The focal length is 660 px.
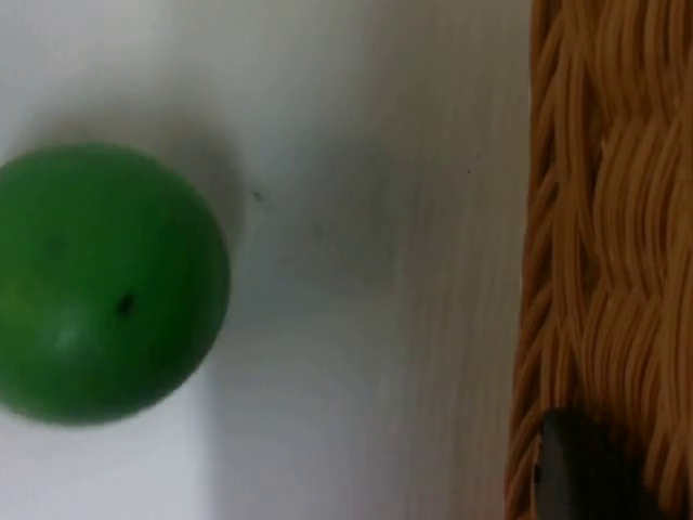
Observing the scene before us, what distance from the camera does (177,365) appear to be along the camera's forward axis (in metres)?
0.103

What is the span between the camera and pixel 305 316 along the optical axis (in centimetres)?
15.2

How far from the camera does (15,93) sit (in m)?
0.112

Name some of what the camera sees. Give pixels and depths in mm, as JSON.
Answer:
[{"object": "ball", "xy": [103, 284], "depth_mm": 92}]

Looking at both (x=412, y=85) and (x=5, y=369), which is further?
(x=412, y=85)

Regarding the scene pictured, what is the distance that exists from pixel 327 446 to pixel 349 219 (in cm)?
5.6

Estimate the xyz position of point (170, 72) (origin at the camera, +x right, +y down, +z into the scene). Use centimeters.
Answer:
(-3.4, -3.8, 12.5)

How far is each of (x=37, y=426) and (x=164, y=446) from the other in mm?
25

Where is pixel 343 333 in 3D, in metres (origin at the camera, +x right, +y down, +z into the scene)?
(-0.002, 0.015, 0.158)

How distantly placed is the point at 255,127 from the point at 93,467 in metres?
0.075

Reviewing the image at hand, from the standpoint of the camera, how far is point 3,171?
0.095 meters

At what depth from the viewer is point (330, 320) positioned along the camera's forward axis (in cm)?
15.6

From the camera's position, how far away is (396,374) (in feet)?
0.553

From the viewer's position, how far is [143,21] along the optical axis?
0.398 ft

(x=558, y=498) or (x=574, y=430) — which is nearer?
(x=558, y=498)

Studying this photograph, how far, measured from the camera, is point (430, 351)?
17.2 cm

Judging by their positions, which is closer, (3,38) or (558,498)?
(558,498)

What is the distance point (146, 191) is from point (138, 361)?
25 mm
